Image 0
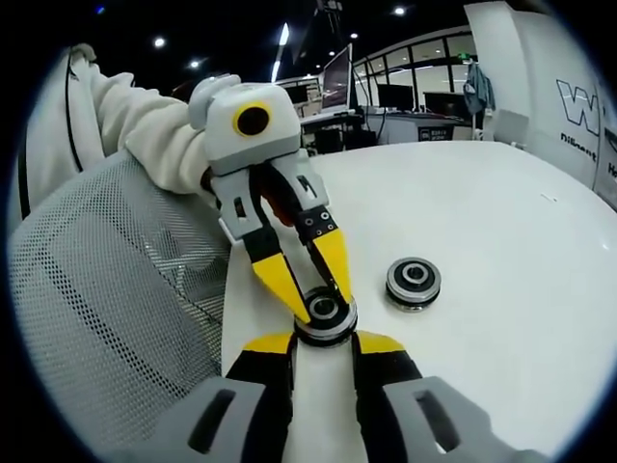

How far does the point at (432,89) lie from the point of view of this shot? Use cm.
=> 255.5
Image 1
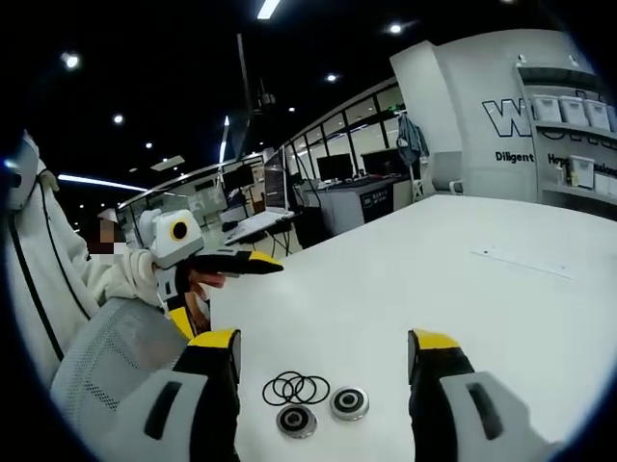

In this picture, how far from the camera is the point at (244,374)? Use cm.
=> 24.2
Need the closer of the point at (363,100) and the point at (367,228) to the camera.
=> point at (367,228)
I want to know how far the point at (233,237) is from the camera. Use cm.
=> 65.6
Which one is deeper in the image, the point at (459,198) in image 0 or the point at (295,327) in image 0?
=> point at (459,198) in image 0
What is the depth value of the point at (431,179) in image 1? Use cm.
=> 211.9
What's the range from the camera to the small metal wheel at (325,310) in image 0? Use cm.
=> 12.7
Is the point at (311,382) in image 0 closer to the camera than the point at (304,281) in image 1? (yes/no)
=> yes
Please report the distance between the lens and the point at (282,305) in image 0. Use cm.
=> 15.8
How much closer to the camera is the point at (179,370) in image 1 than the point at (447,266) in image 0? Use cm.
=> 8.1
